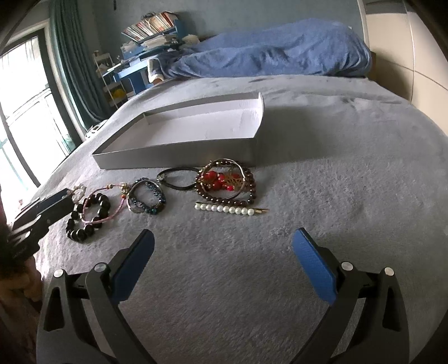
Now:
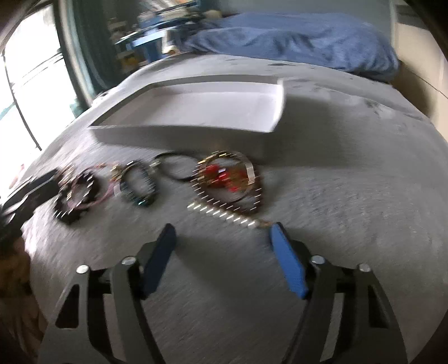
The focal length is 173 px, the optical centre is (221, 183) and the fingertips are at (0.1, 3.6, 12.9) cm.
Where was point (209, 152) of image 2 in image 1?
[205, 164]
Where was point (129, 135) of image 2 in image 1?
[131, 158]
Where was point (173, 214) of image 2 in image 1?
[182, 215]
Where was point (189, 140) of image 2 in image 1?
[187, 155]
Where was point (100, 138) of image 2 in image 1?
[103, 165]
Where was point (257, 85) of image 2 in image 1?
[240, 102]
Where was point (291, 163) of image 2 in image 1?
[277, 161]
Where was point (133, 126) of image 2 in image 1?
[135, 149]
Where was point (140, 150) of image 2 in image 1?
[144, 171]
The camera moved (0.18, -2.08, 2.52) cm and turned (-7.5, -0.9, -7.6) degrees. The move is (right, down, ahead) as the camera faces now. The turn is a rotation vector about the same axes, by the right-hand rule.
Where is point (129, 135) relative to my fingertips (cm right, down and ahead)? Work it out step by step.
In image 1: (131, 158)
Lens distortion: too large to triangulate
Estimated depth ~ 19.0 cm
Right of the camera ~ -11.6 cm
Down from the camera ~ -6.1 cm
Offset = (right, down, depth) - fingertips = (-11.6, -6.1, 19.0) - (0.1, 3.6, 12.9) = (-11.7, -9.7, 6.1) cm
Between the fingers? no
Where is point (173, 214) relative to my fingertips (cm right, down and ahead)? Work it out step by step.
In image 1: (182, 215)
Lens distortion: small
Without the rotation = (182, 215) rotated by (7.5, 0.9, 7.6) degrees = (183, 187)
Disparity in y = 187 - 214 = -27 px
Pixels from centre = 187 - 183 = 4 px
Depth = (focal length * move down - pixels from centre * move ahead) / disparity = (173 * (-2.08) - 4 * 2.52) / (-27) = (-359.84 - 10.08) / (-27) = -369.92 / (-27) = 13.7 cm
Right of the camera ~ -4.0 cm
Down from the camera ~ 2.5 cm
Offset = (right, down, depth) - fingertips = (-4.0, 2.5, 13.7) - (0.1, 3.6, 12.9) = (-4.1, -1.1, 0.8) cm
Between the fingers? maybe
